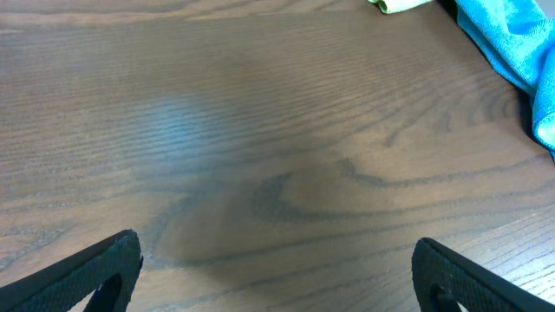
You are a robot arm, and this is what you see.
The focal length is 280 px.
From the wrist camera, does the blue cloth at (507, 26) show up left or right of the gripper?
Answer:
right
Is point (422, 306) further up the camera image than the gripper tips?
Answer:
no
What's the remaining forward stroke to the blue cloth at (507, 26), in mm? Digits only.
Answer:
292
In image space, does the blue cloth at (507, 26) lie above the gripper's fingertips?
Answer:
yes
